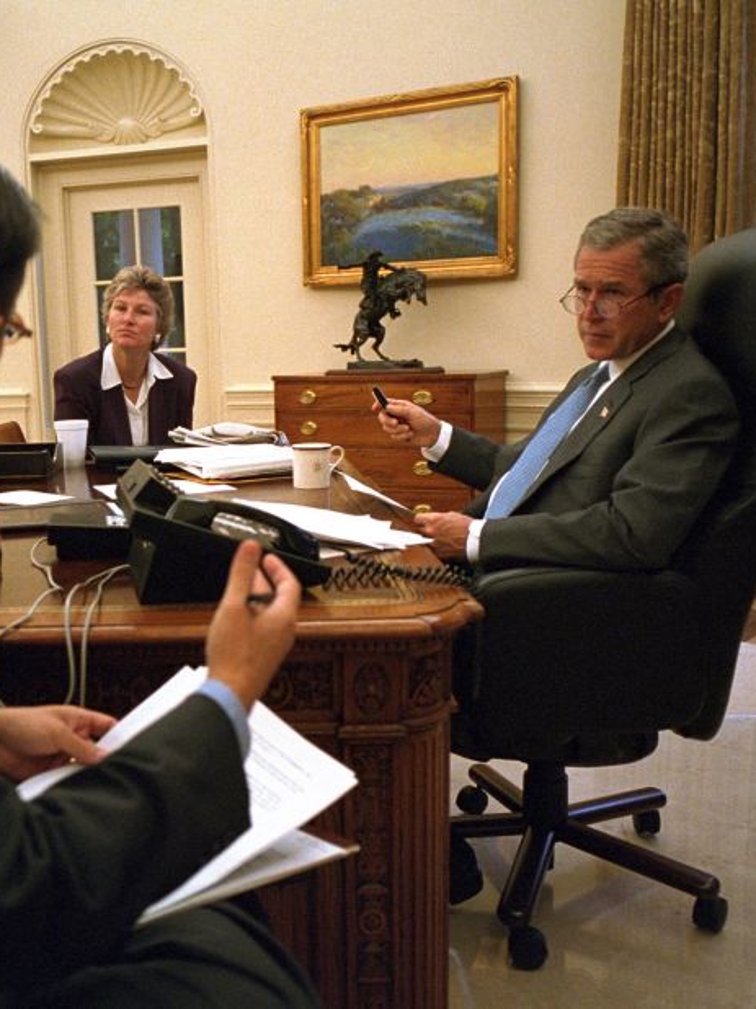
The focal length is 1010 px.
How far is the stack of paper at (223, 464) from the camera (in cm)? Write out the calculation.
Opposite edges: (155, 462), (292, 455)
Physical size ≈ 34.2 cm
Apparent size = √((292 − 155)² + (462 − 455)²) = 137 px
Distance = focal length × physical size ÷ apparent size = 1010 × 34.2 ÷ 137 = 252.1 cm
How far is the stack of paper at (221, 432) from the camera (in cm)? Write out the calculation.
Opposite edges: (168, 435), (284, 435)
Physical size ≈ 34.6 cm
Apparent size = 284 − 168 = 116 px
Distance = focal length × physical size ÷ apparent size = 1010 × 34.6 ÷ 116 = 301.3 cm
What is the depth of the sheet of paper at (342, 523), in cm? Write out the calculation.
Opposite edges: (232, 502), (428, 542)
Physical size ≈ 34.9 cm
Apparent size = √((428 − 232)² + (542 − 502)²) = 200 px
Distance = focal length × physical size ÷ apparent size = 1010 × 34.9 ÷ 200 = 176.2 cm
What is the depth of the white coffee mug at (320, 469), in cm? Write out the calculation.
Opposite edges: (292, 455), (344, 455)
Physical size ≈ 11.9 cm
Apparent size = 344 − 292 = 52 px
Distance = focal length × physical size ÷ apparent size = 1010 × 11.9 ÷ 52 = 231.1 cm
